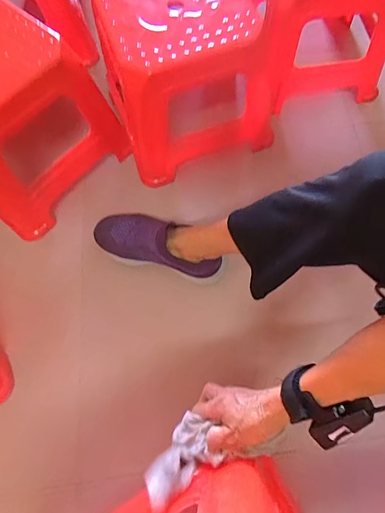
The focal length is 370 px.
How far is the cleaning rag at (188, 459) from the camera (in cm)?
42.2
